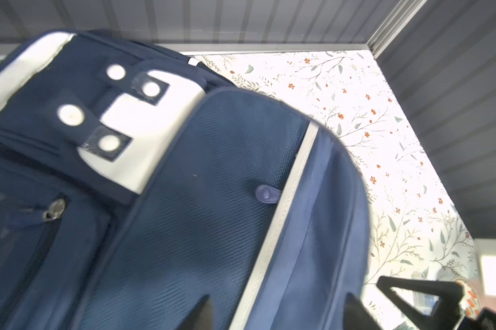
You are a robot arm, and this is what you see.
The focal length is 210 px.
Turning the camera which way, left or right, would fail to move the metal zip slider at (x=50, y=215) toward the centre of the frame?
right
If the gripper must move toward the metal zip slider at (x=50, y=215), should it shift left or right in the camera image?
left
